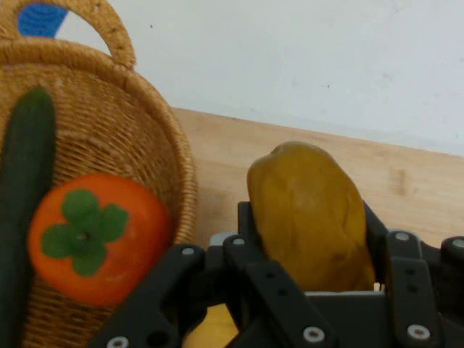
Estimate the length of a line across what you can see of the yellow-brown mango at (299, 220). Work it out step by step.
Actual size ≈ 4.1 cm
Edges: (257, 227), (364, 210)
Apparent size = √((364 - 257)² + (227 - 210)²) = 108 px
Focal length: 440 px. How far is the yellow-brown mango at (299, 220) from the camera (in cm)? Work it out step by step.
Depth = focal length · actual size / apparent size = 440 · 4.1 / 108 = 16.7 cm
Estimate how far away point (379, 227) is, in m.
0.16
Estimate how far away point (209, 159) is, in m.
0.37
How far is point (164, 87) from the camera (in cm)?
40.8
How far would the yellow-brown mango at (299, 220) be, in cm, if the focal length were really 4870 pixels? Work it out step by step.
Depth = focal length · actual size / apparent size = 4870 · 4.1 / 108 = 184.9 cm
